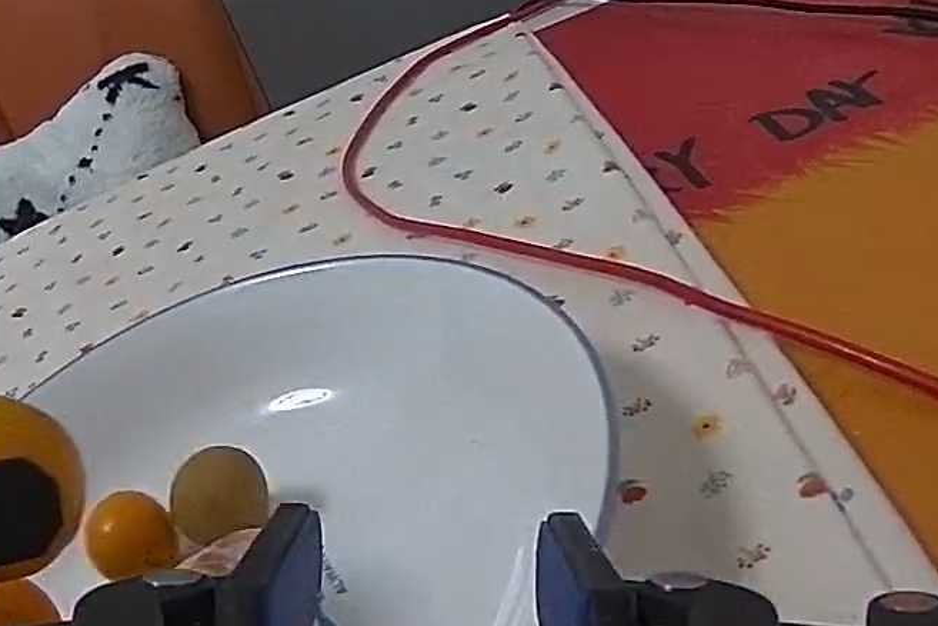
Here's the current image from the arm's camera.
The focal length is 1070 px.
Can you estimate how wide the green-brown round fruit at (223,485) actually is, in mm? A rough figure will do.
26mm
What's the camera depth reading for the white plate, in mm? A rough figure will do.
278mm
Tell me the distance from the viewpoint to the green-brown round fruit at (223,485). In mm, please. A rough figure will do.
268mm
